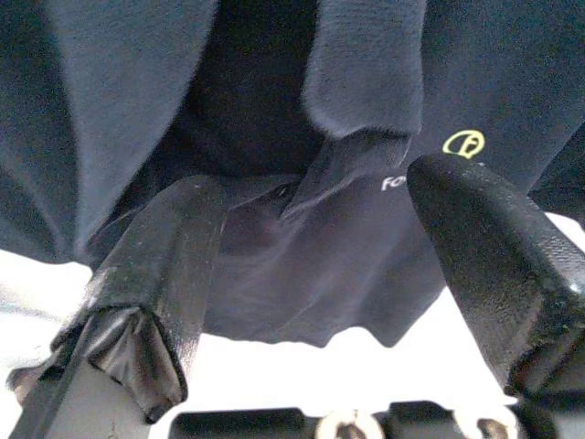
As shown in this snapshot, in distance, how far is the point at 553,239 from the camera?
61 mm

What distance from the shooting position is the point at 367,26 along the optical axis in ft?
0.296

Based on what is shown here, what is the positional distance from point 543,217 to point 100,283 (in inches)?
3.02

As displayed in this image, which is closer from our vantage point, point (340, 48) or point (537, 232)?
point (537, 232)

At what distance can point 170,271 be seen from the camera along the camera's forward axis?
0.061m

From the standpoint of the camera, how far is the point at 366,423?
0.054 meters

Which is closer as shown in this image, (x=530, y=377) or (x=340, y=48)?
(x=530, y=377)

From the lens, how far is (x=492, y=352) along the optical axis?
0.069 meters

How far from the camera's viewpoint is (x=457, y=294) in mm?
81

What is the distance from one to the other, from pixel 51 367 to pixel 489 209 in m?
0.078

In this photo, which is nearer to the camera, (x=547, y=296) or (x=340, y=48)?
(x=547, y=296)

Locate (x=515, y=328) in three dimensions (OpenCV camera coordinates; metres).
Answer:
(0.038, 0.019, 0.063)

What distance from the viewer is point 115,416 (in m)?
0.062

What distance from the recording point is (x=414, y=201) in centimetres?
10.2

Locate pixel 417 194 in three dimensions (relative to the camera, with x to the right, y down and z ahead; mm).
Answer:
(33, -6, 99)

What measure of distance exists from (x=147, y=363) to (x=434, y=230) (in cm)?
6.9

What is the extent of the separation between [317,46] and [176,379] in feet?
0.259

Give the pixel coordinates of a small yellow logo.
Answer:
(464, 144)
